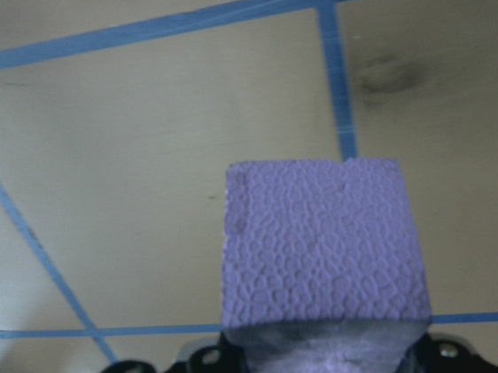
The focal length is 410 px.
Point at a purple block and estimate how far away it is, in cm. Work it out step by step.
Pixel: (323, 266)
Opposite edges: (222, 267), (422, 263)
Size in pixels = √((422 - 222)² + (267 - 263)²) = 200 px
True size ≈ 5.3 cm
Depth = focal length · true size / size in pixels = 410 · 5.3 / 200 = 10.9 cm
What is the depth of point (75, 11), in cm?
20.7
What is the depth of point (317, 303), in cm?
10.0
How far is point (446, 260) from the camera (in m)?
0.271
